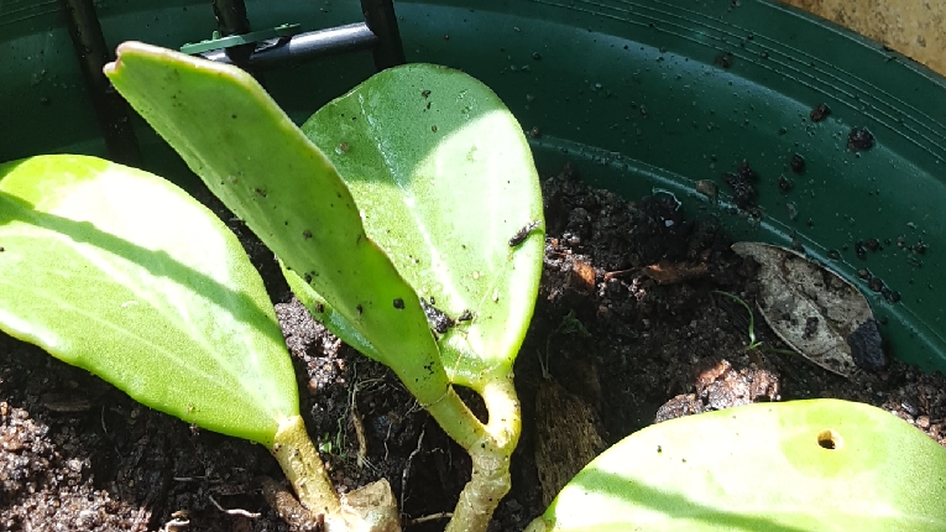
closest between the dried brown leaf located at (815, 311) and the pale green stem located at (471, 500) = pale green stem
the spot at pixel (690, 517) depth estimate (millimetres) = 313
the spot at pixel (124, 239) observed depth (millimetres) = 345
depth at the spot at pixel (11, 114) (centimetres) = 37
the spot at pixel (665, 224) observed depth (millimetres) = 385
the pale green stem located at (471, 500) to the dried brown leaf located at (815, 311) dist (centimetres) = 9
